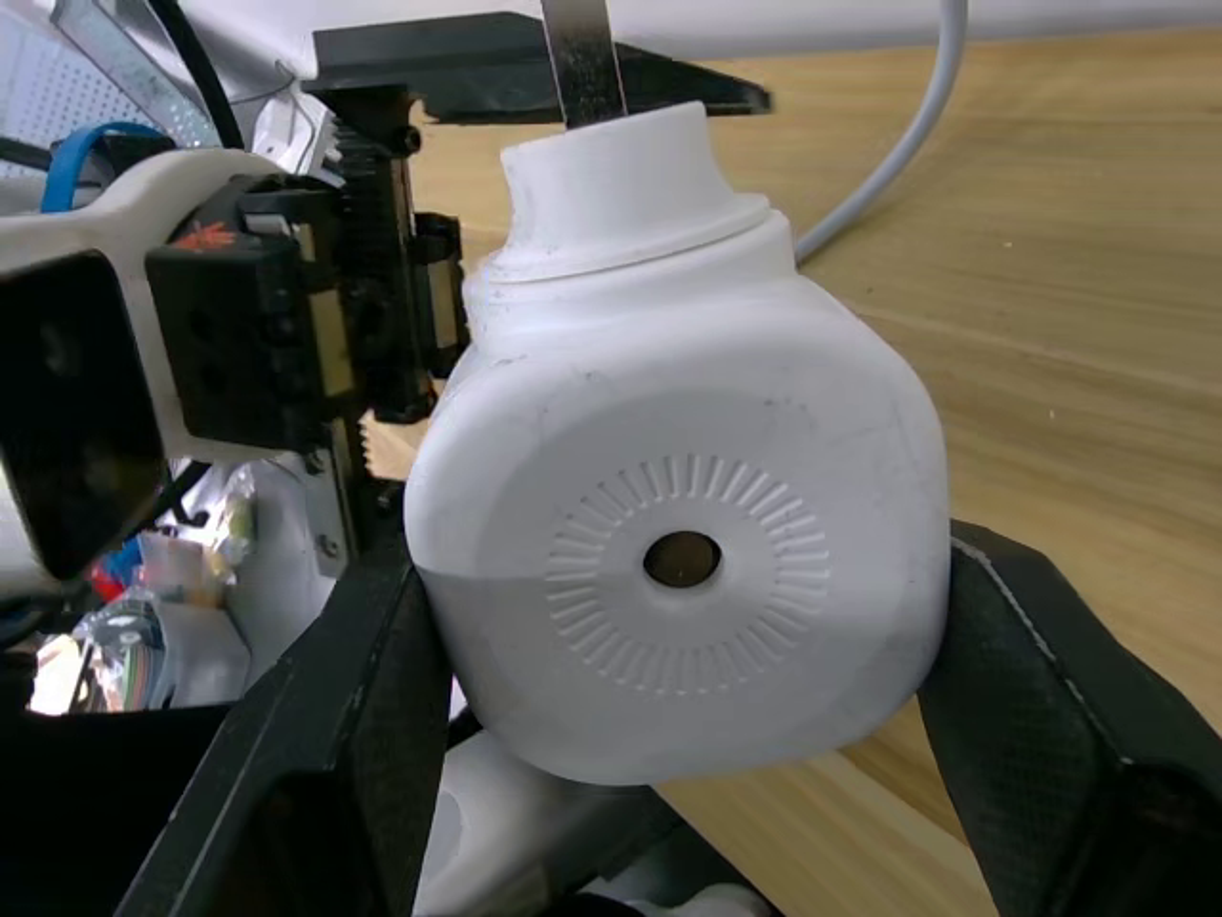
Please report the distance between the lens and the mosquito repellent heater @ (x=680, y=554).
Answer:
Roughly 3.2 in.
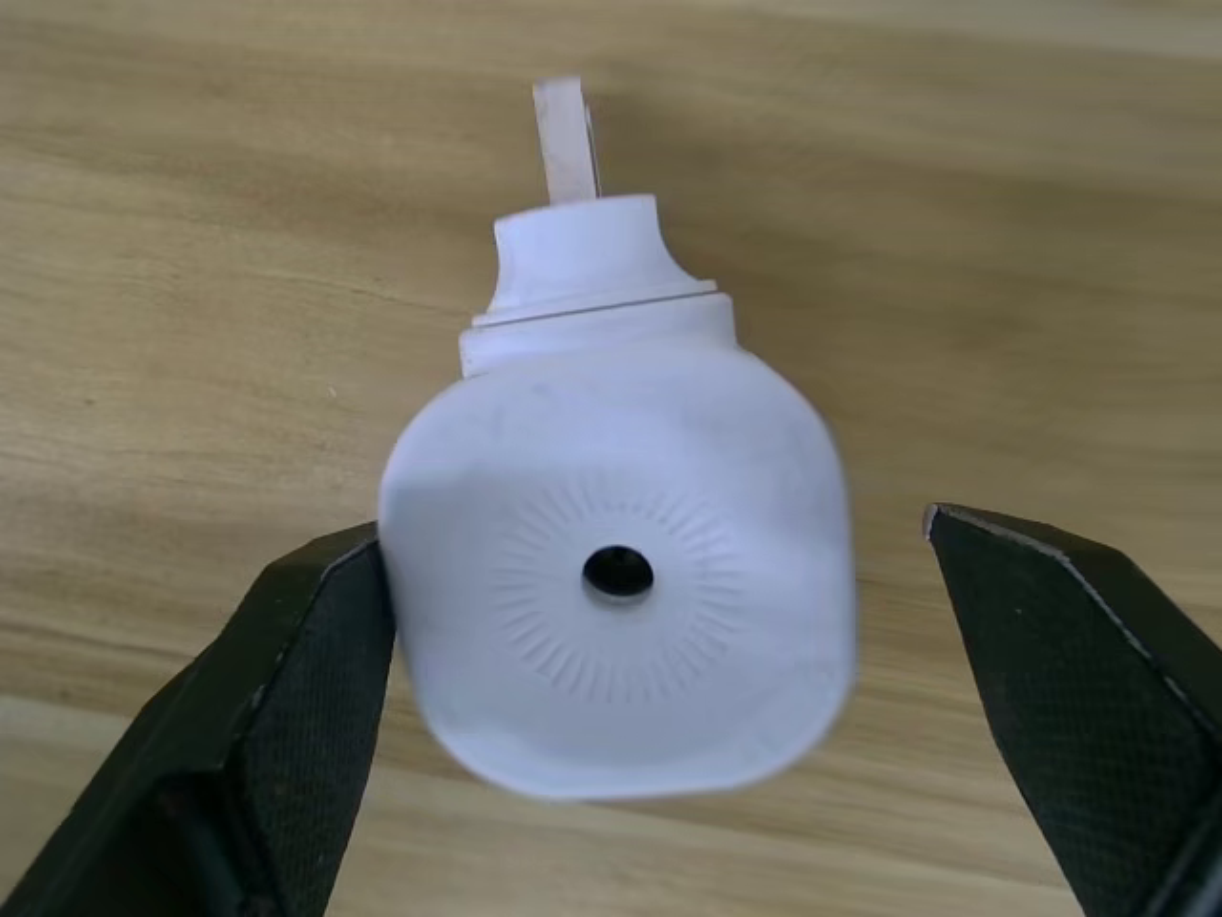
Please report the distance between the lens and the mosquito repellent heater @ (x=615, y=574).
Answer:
Roughly 3.5 in.
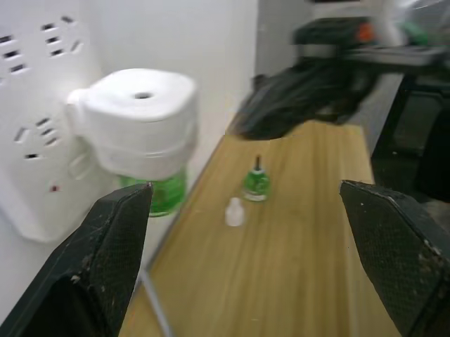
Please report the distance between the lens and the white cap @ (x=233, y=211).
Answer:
Roughly 16.8 in.
